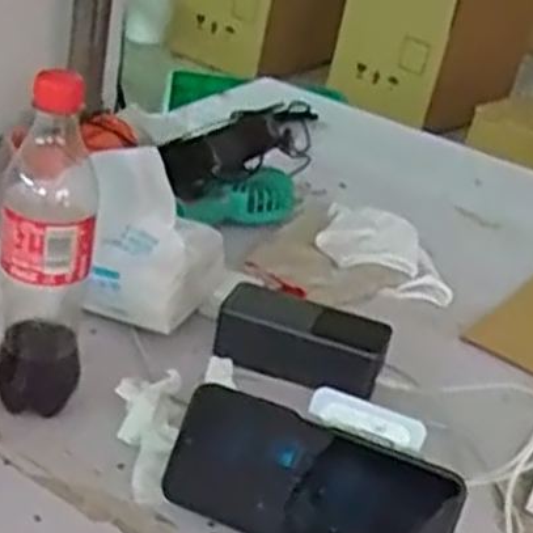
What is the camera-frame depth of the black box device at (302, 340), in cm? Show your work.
Edges: (217, 316), (382, 366)
Actual size across the line of sight ≈ 13.8 cm
Size in pixels = √((382 − 217)² + (366 − 316)²) = 172 px
Focal length ≈ 960 px
Distance from the camera = focal length × actual size / size in pixels = 960 × 13.8 / 172 = 77.0 cm
